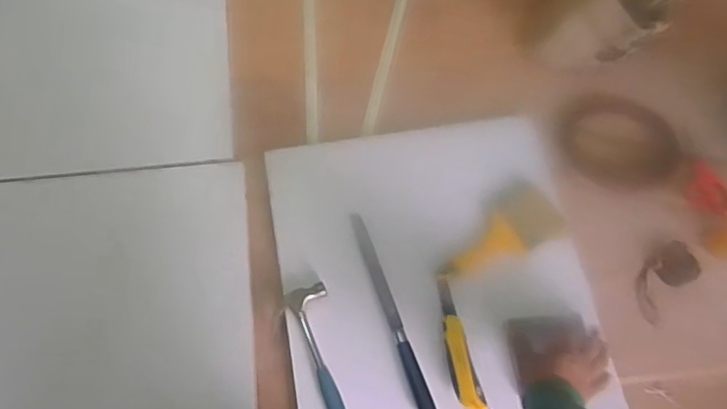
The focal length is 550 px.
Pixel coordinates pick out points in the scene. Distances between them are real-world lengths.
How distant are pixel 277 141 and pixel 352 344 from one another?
34.4 cm

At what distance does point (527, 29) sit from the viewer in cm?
101.4

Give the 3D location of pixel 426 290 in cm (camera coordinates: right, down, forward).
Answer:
(9.4, 13.1, 83.6)

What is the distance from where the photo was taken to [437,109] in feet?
3.258

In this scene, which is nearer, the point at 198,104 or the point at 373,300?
the point at 373,300

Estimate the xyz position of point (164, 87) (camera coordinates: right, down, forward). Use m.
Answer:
(-0.399, -0.234, 1.080)

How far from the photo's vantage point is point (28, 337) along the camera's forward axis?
852 millimetres

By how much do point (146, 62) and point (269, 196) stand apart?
0.418m

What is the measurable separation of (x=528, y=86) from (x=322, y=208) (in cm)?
42.5

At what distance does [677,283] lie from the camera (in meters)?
0.867

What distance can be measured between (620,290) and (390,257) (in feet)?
1.247

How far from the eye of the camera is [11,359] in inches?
32.85

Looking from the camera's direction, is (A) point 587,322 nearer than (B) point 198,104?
Yes

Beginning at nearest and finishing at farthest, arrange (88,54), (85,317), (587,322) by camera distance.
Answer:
1. (587,322)
2. (85,317)
3. (88,54)

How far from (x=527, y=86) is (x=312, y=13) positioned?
0.436 m

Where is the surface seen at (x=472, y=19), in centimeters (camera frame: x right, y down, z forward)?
(20.4, -34.9, 105.7)

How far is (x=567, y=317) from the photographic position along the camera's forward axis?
81.8 cm

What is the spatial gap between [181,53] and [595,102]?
2.517 ft

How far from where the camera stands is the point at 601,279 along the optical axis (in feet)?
3.046

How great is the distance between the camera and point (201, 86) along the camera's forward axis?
1.101 m

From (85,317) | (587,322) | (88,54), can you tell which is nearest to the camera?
(587,322)

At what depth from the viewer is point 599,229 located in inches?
36.99
